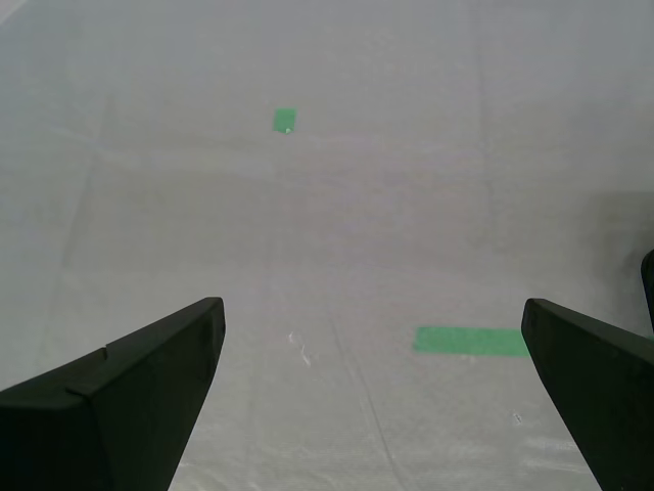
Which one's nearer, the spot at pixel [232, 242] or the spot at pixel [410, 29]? The spot at pixel [232, 242]
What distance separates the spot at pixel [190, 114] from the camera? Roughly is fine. 36 centimeters
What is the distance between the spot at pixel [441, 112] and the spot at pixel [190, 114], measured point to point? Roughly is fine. 22 centimeters
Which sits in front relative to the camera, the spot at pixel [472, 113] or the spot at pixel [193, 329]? The spot at pixel [193, 329]
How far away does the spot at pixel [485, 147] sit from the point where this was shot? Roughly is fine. 33 centimeters
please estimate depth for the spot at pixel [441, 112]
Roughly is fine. 35 centimeters
